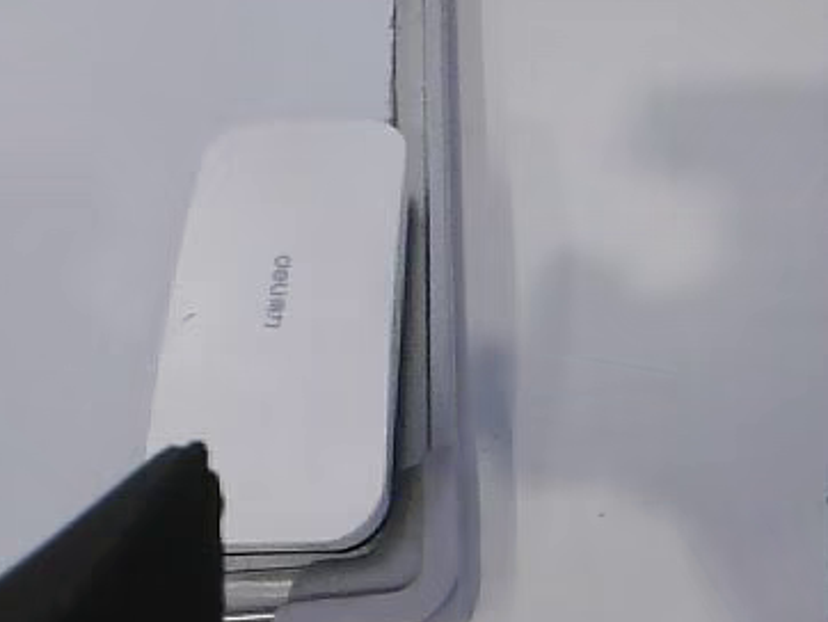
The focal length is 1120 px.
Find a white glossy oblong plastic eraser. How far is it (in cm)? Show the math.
Position in the image: (280, 353)
Opposite edges: (168, 325), (396, 341)
Span in pixels = √((396 - 168)² + (341 - 325)²) = 229 px
Actual span ≈ 6.3 cm
Distance from the camera = focal length × actual span / span in pixels = 1120 × 6.3 / 229 = 30.8 cm
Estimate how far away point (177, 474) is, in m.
0.11
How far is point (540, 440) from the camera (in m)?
0.33
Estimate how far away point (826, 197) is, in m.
0.37
